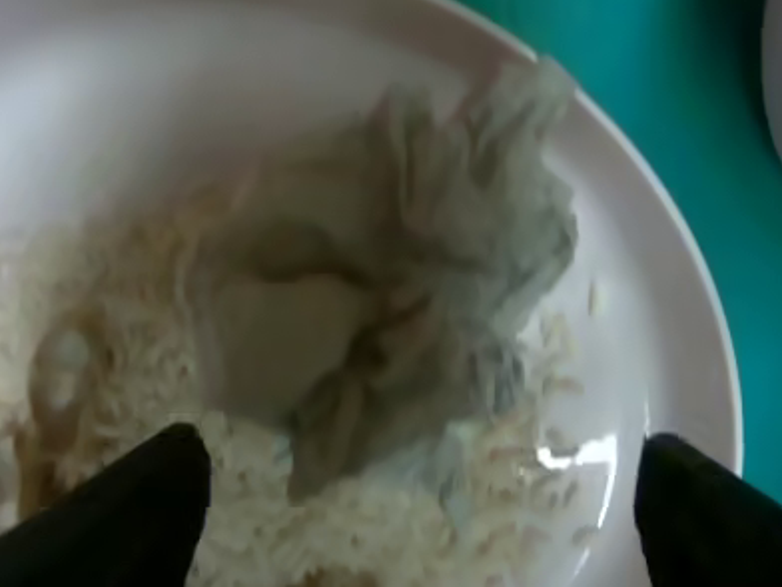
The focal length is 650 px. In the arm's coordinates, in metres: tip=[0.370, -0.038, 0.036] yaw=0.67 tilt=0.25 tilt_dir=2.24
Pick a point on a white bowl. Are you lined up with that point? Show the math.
White bowl: pixel (92, 76)
Where the gripper would land: (420, 362)
Error right in the picture: about -0.058 m
Error up in the picture: about 0.055 m
Picture right, in the arm's axes = (cos(yaw), sin(yaw)) = (cos(0.67), sin(0.67)) = (0.784, 0.621)
Picture up, in the arm's axes = (-sin(yaw), cos(yaw)) = (-0.621, 0.784)
Move = error right * picture right + error up * picture up = -0.058 * (0.784, 0.621) + 0.055 * (-0.621, 0.784) = (-0.080, 0.007) m
New position = tip + move = (0.370, -0.038) + (-0.080, 0.007) = (0.290, -0.031) m
Length of the move = sqrt((-0.080)^2 + 0.007^2) = 0.080 m
Lined up (within 0.02 m)? 0.080 >= 0.02, so no
